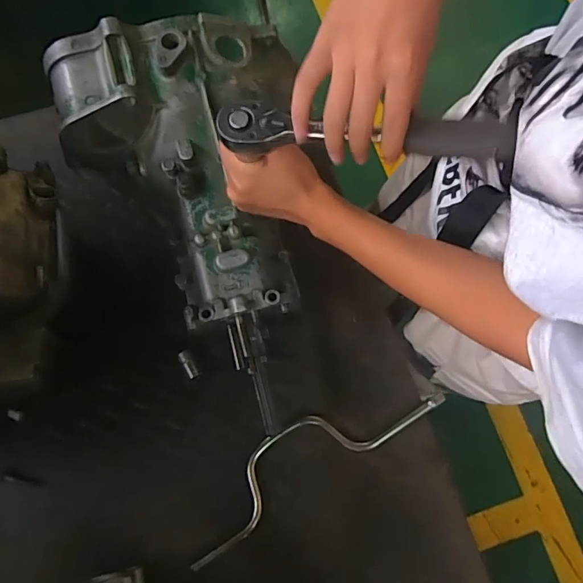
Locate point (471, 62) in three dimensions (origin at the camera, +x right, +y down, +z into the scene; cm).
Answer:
(73.8, -93.7, 185.4)

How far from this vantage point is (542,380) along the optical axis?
0.321 metres

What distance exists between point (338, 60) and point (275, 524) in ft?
1.707

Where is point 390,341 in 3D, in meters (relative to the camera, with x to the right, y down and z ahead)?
(0.135, 0.068, 0.619)

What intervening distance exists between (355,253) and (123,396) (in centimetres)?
39.1

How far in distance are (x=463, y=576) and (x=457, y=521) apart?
57 millimetres

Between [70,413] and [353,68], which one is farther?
[70,413]

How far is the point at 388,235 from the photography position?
39.7 centimetres

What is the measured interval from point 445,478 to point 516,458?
82.4cm

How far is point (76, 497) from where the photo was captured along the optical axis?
57.7 centimetres

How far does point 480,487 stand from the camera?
119.6cm

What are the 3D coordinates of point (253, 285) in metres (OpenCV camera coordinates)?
(-0.040, -0.006, 0.472)

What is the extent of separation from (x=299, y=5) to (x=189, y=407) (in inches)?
69.54

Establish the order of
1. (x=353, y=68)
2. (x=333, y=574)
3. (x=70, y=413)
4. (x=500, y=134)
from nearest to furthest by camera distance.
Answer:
(x=353, y=68)
(x=500, y=134)
(x=333, y=574)
(x=70, y=413)

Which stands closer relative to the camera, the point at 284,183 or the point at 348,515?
the point at 284,183

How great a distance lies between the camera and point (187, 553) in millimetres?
550

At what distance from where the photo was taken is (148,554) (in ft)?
1.801

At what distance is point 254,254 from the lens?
0.478 metres

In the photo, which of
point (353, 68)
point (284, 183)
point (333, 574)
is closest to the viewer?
point (353, 68)

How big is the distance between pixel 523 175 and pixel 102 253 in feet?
1.900

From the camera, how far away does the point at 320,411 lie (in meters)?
0.597

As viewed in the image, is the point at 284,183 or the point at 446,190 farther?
the point at 446,190

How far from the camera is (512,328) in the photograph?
341 millimetres
